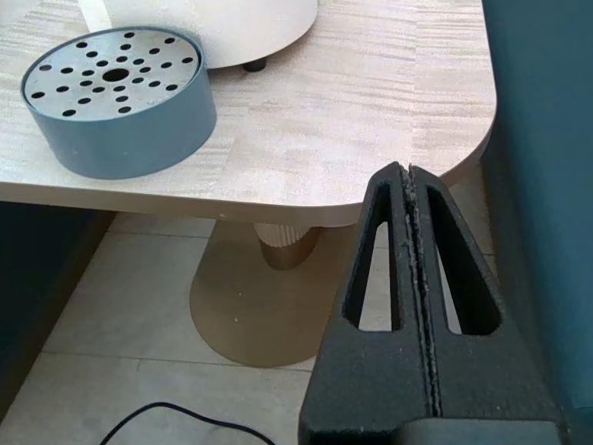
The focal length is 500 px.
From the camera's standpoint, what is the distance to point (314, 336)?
105.1 centimetres

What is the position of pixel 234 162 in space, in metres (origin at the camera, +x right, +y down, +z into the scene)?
(-0.043, -0.042, 0.359)

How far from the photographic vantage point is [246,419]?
0.954m

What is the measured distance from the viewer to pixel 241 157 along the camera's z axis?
362 millimetres

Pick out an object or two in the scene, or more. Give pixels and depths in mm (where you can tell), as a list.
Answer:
- tray (119, 100): 341 mm
- black cable (161, 404)

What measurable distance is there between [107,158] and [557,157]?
0.691 metres

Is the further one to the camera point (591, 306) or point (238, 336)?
point (238, 336)

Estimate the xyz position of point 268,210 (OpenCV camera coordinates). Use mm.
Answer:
(-18, -8, 333)

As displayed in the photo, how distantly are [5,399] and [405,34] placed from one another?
3.209ft

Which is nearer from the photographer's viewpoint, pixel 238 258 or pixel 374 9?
pixel 374 9

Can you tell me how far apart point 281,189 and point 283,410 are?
0.725 meters

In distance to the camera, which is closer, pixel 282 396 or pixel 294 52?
pixel 294 52

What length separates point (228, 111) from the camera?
0.400m

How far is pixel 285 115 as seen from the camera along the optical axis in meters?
0.391

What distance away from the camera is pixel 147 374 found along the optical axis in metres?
1.036

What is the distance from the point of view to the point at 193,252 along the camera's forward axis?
1.227 meters

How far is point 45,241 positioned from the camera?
1.047 m

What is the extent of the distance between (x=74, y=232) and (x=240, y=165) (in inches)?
35.54
